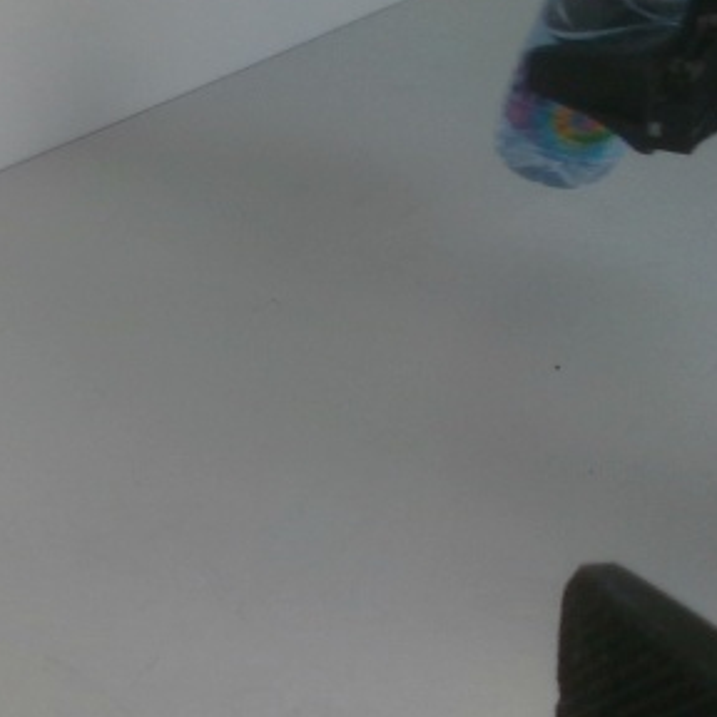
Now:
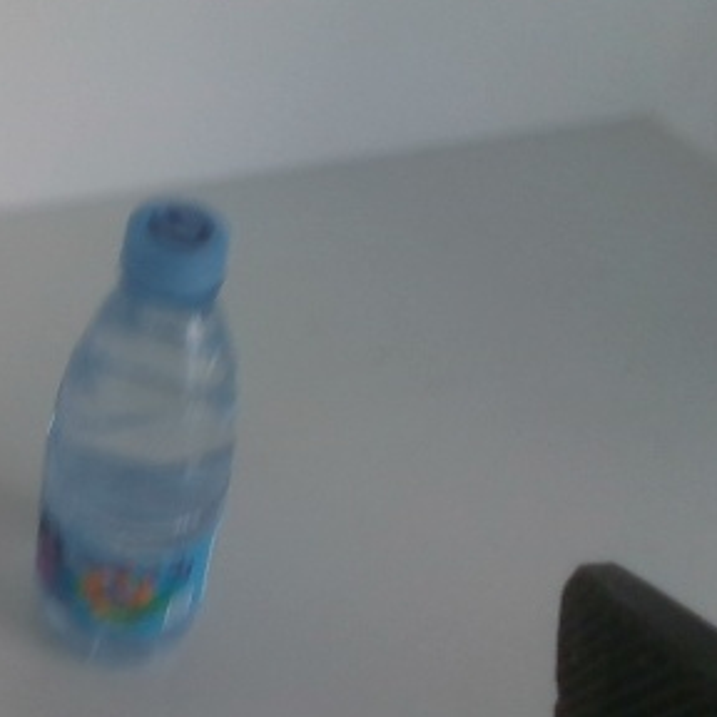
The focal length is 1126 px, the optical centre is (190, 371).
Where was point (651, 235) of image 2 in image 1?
hidden
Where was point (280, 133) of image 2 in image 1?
[257, 20]
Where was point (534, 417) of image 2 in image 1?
[507, 216]
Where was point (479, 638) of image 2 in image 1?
[474, 402]
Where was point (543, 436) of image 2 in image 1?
[516, 231]
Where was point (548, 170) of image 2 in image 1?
out of view
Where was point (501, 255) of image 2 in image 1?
[469, 79]
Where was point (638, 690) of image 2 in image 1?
on the gripper
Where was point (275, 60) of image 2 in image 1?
out of view
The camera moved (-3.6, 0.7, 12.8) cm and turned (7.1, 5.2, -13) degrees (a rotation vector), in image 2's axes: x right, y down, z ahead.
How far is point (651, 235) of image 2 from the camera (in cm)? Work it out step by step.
Same point in image 1: hidden, so can't triangulate
Depth ≈ 71.1 cm
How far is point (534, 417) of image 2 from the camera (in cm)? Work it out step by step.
Same point in image 1: (507, 216)
Lens distortion: small
Corrected for the turn = (507, 216) rotated by (-7.1, -5.2, 13) degrees = (409, 419)
Disparity in x = 409 − 534 = -125 px
Pixels from centre = 409 − 190 = 219 px
Depth = (focal length × move right − pixels from centre × move ahead) ÷ disparity = (1126 × (-3.6) − 219 × 12.8) ÷ (-125) = (-4053.6 − 2803.2) ÷ (-125) = -6856.8 ÷ (-125) = 54.9 cm
